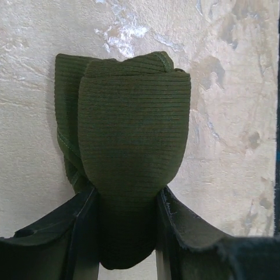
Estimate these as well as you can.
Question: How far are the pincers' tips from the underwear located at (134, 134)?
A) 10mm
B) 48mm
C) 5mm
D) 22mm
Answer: B)

